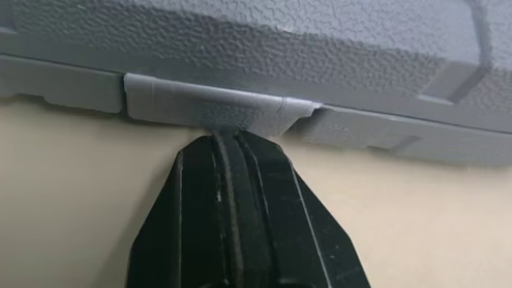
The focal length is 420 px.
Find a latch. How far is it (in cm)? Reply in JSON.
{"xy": [216, 107], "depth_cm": 8.6}
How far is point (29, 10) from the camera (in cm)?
6.7
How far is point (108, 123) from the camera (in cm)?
10.4
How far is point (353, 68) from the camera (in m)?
0.074
